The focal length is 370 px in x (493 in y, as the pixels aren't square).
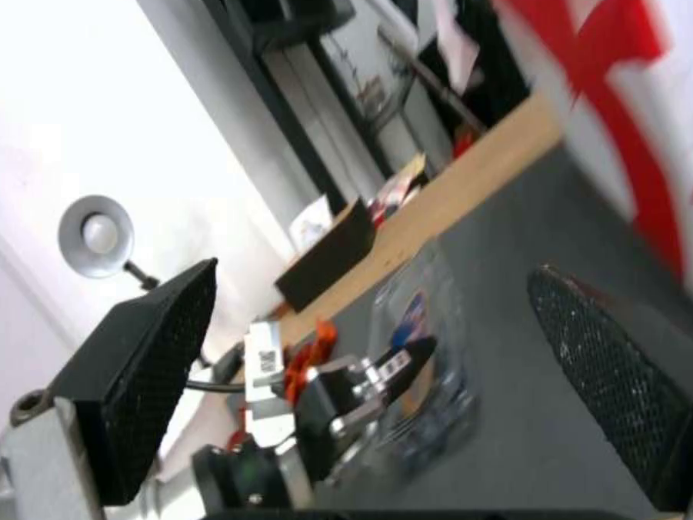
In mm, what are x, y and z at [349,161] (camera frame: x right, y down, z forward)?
(11, -261, 1326)

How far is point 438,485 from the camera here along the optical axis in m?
0.28

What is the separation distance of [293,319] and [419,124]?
5.050 ft

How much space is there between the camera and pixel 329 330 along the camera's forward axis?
601 millimetres

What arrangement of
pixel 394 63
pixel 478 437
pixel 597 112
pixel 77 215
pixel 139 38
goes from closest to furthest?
pixel 597 112 → pixel 478 437 → pixel 77 215 → pixel 139 38 → pixel 394 63

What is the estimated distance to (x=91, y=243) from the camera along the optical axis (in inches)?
28.21

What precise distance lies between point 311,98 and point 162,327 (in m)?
1.26

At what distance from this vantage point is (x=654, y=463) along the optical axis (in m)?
0.07

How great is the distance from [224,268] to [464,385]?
2.495 ft

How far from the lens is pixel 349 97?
142.0cm

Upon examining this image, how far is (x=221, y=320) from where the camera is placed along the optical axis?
1.07 metres

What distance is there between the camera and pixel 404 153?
1.85 meters

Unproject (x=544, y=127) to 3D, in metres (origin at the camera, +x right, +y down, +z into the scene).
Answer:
(0.295, -0.149, 0.558)

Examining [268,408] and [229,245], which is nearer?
[268,408]

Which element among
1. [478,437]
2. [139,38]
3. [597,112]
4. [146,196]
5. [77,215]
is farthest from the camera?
[146,196]

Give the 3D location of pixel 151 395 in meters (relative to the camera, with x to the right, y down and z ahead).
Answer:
(-0.042, 0.022, 0.081)

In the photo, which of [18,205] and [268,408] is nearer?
[268,408]

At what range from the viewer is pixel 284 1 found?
1.05m

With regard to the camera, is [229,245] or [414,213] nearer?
[414,213]

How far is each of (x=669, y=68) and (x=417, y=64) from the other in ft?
8.35

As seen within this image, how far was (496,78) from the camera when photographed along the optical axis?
6.792 ft

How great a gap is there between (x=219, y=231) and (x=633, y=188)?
0.90 meters

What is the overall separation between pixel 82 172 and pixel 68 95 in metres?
0.15
